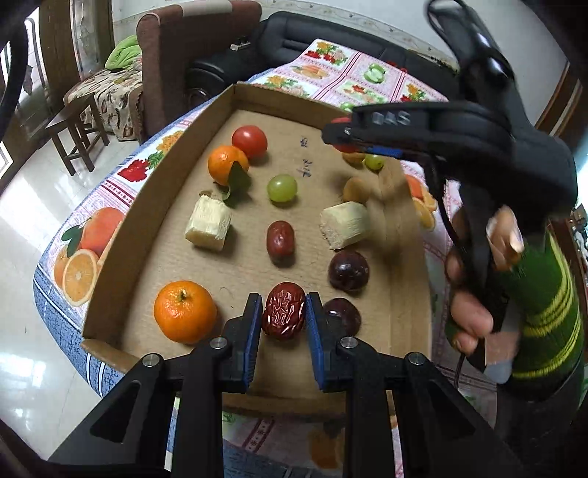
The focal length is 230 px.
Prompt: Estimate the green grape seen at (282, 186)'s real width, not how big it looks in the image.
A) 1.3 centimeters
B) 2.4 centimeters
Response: B

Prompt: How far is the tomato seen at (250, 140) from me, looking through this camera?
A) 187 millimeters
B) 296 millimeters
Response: A

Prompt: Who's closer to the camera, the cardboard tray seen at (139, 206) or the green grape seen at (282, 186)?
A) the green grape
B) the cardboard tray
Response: B

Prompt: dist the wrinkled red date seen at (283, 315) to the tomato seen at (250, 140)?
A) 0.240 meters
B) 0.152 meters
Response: B

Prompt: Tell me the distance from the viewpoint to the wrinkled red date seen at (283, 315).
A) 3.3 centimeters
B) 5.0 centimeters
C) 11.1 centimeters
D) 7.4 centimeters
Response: C

